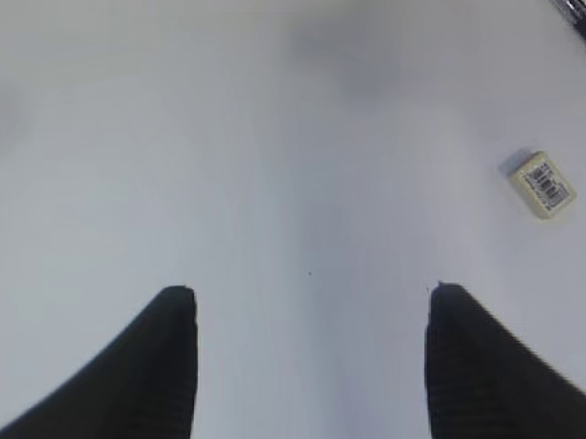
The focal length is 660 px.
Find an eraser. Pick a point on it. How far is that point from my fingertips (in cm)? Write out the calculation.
Where the fingertips would meet: pixel (313, 334), depth ≈ 12.0 cm
Eraser: pixel (542, 186), depth ≈ 36.3 cm
Ahead = object depth − fingertip depth = 36.3 − 12.0 = 24.3 cm
Right of the fingertips ≈ 12.9 cm
Down from the fingertips ≈ -1.7 cm
Straight-line distance = √(ahead² + right² + down²) = √(24.3² + 12.9² + (-1.7)²) = 27.6 cm
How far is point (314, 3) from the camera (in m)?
0.368
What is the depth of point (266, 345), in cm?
34.1
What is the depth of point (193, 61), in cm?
35.4
